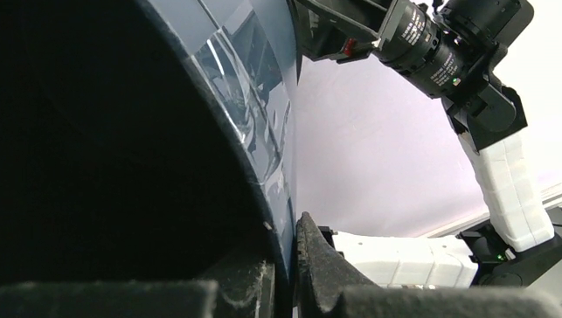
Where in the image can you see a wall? [384, 152]
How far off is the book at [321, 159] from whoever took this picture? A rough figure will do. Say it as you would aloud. no book visible
